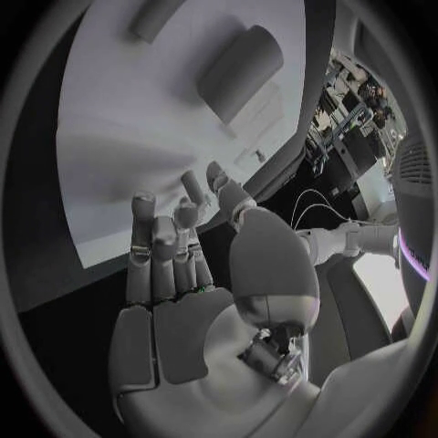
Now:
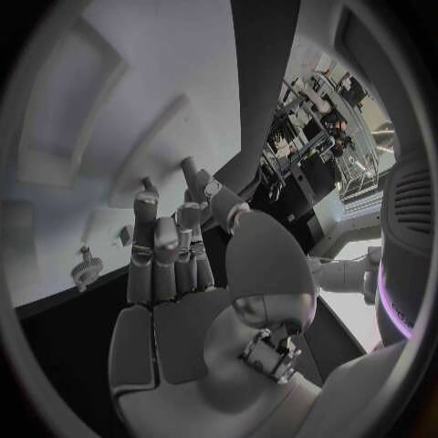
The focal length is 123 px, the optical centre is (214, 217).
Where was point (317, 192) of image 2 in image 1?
[359, 166]
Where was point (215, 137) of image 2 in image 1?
[287, 128]
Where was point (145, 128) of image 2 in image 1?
[266, 126]
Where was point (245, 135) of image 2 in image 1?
[300, 123]
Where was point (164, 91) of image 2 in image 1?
[277, 111]
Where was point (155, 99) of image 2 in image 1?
[273, 115]
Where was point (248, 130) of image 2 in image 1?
[302, 119]
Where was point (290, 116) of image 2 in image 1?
[328, 88]
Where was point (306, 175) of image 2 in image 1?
[348, 148]
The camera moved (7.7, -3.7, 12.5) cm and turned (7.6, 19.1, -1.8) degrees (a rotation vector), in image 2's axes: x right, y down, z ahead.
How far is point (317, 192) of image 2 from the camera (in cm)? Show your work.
Same point in image 1: (359, 166)
Lens distortion: too large to triangulate
Estimated depth ≈ 88.5 cm
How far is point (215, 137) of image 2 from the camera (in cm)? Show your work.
Same point in image 1: (287, 128)
Lens distortion: too large to triangulate
Estimated depth ≈ 14.5 cm
